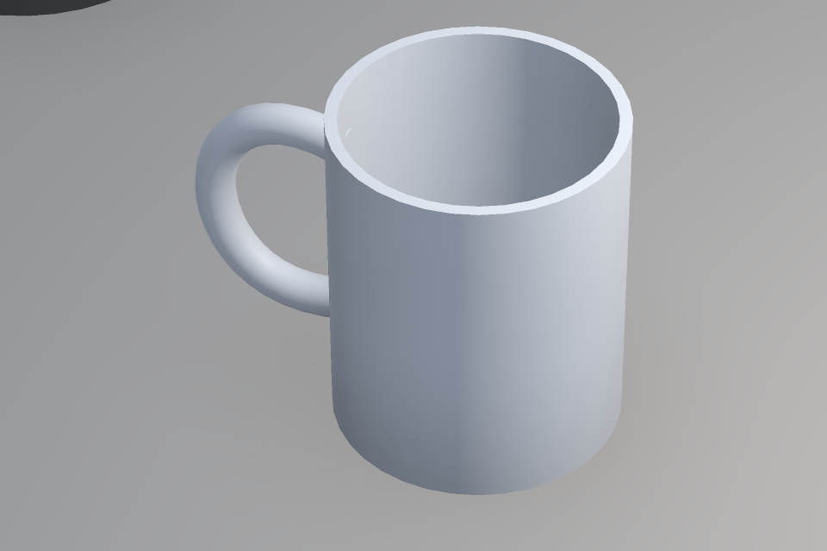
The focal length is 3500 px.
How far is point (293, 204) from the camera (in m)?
0.913
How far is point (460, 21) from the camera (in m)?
0.975
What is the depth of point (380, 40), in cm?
96.8
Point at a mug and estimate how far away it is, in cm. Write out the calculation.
Pixel: (455, 292)
Edge pixels: (400, 479), (418, 34)
Apparent size = √((418 - 400)² + (479 - 34)²) = 445 px
Physical size ≈ 10.6 cm
Depth = focal length · physical size / apparent size = 3500 · 10.6 / 445 = 83.4 cm
